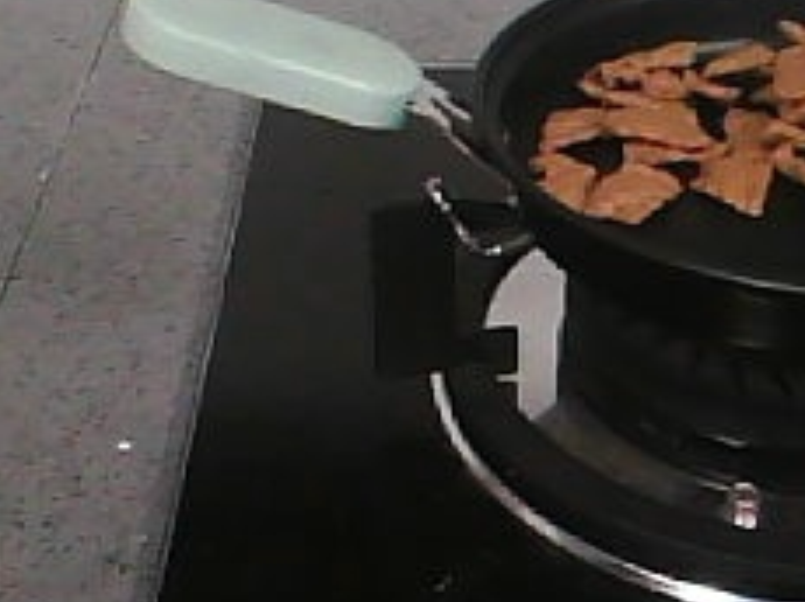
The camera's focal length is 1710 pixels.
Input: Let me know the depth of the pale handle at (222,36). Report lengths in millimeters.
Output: The pale handle at (222,36) sits about 365 millimetres away.
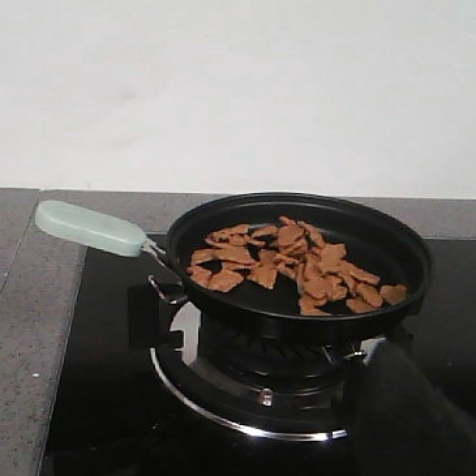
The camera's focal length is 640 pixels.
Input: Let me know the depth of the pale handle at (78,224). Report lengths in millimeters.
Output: The pale handle at (78,224) sits about 363 millimetres away.
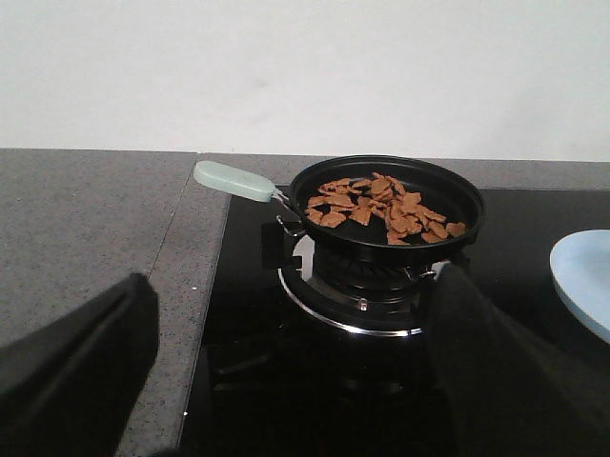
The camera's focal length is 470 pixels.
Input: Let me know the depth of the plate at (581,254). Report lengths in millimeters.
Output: The plate at (581,254) sits about 466 millimetres away.
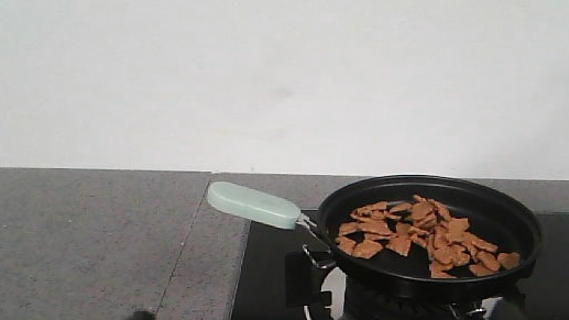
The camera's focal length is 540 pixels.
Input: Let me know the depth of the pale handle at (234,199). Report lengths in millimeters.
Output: The pale handle at (234,199) sits about 363 millimetres away.
